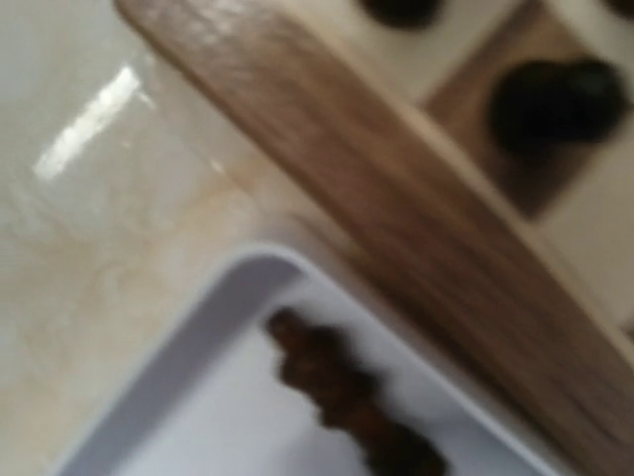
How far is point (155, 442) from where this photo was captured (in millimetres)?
121

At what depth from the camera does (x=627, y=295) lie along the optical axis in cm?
8.7

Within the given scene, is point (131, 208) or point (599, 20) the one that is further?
point (131, 208)

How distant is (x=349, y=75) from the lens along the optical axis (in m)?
0.082

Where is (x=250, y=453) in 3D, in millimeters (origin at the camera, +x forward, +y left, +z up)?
(121, 16, -54)

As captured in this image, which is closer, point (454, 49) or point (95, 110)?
point (454, 49)

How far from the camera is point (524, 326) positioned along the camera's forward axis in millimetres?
89

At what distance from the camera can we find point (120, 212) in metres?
0.112

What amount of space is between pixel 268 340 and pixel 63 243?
54mm

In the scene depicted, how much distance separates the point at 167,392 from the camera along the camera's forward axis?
0.119m

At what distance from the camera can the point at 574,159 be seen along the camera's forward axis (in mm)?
83

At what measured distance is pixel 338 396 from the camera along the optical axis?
0.356 ft

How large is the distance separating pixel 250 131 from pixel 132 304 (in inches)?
2.21

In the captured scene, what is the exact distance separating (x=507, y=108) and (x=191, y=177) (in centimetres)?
6.7

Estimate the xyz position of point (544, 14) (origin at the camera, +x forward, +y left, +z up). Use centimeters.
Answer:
(7.9, -4.0, 3.9)

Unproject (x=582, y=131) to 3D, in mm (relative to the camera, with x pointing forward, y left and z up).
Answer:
(61, -36, 14)

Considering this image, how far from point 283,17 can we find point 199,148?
39mm

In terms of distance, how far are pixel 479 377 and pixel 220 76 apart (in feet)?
0.244

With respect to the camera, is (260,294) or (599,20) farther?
(260,294)

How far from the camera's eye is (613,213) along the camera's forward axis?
0.277 feet
